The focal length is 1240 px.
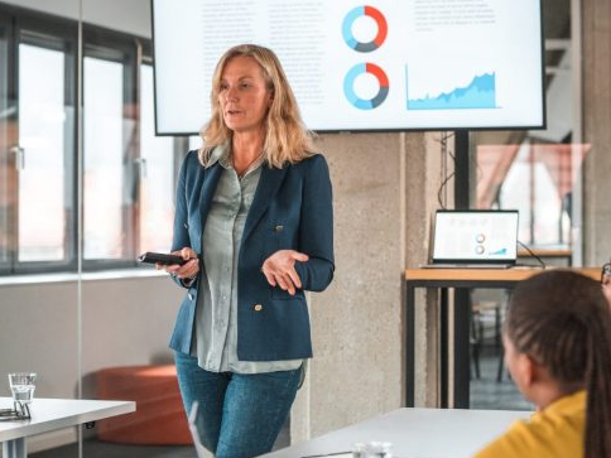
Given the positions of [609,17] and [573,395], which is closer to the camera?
[573,395]

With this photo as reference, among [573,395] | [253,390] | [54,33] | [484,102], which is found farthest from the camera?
[54,33]

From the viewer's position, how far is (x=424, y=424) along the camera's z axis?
2728 millimetres

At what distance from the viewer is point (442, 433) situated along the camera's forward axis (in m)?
2.60

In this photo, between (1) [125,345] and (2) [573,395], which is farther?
(1) [125,345]

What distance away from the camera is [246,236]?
9.86 ft

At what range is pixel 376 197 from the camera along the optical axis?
504cm

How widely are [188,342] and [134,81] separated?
118 inches

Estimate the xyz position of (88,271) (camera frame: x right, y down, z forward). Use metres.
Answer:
(-1.02, 0.20, 5.80)

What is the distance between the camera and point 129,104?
578 cm

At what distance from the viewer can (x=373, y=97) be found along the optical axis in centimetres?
471

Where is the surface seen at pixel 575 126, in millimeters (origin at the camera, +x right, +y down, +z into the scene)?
(1299, -493, 6030)

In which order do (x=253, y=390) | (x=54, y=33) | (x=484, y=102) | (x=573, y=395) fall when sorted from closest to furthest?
(x=573, y=395)
(x=253, y=390)
(x=484, y=102)
(x=54, y=33)

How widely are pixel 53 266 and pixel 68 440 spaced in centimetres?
83

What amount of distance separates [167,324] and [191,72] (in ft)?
4.79

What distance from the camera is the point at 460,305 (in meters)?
5.46

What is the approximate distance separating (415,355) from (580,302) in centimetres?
359

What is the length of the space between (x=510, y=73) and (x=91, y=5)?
2.16 m

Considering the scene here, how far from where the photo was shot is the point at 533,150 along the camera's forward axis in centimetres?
613

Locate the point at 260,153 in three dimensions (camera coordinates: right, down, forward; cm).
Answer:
(-11, -19, 312)

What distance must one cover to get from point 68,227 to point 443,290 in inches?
71.6

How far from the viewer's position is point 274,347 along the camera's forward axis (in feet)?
9.65

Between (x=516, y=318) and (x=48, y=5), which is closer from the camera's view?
(x=516, y=318)
